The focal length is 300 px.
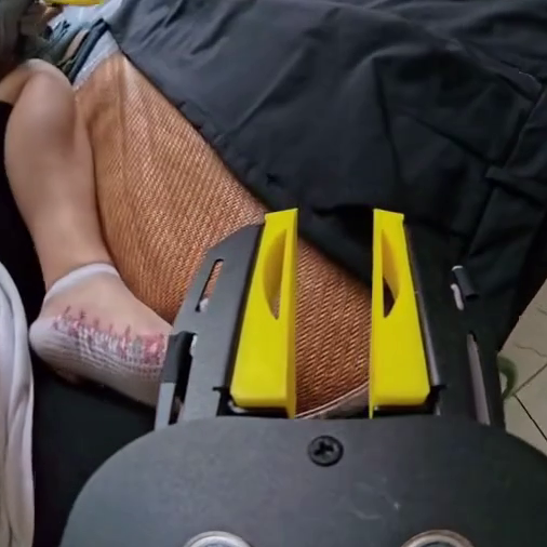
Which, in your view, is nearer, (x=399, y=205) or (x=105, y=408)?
(x=399, y=205)

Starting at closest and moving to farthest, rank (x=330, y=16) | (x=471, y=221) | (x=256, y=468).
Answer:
1. (x=256, y=468)
2. (x=471, y=221)
3. (x=330, y=16)

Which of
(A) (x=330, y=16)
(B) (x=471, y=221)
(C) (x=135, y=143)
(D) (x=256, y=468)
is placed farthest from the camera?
(C) (x=135, y=143)

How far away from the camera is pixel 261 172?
0.256 m

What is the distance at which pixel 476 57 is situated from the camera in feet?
0.602

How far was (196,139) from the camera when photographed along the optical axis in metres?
0.300

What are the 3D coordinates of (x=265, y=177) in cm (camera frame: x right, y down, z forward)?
(-0.9, -8.2, 25.4)

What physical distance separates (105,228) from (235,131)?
0.185 meters

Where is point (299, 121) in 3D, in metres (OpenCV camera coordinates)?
(0.020, -0.135, 0.248)

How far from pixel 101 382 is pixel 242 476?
0.279m

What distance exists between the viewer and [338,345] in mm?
209

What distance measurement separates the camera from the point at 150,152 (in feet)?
1.068

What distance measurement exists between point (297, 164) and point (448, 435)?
230 millimetres

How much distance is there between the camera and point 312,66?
0.823ft

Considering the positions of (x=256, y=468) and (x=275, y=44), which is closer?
(x=256, y=468)

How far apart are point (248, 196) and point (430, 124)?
0.544 feet

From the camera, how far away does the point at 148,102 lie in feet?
1.169

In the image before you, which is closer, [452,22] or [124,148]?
[452,22]

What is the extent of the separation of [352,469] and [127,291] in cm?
27.4

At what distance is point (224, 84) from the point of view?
0.987 feet

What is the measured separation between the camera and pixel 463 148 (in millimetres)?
183

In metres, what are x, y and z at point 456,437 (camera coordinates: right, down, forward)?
(0.031, 0.032, 0.045)

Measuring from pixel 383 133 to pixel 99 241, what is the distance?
31.2 centimetres
